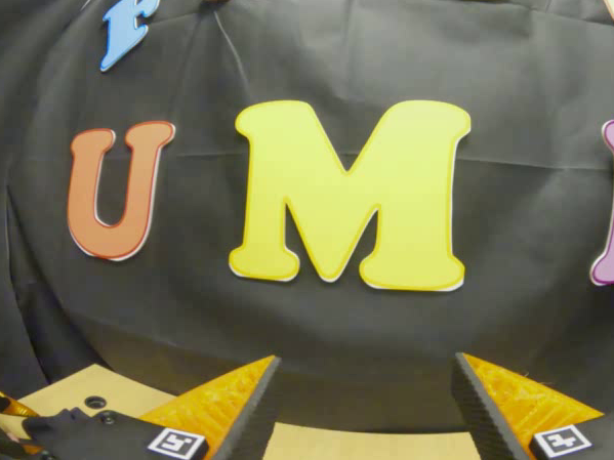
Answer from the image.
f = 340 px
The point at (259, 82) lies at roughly fifty centimetres from the camera.
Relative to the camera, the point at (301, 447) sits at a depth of forty-nine centimetres.
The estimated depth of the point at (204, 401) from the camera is ten centimetres.
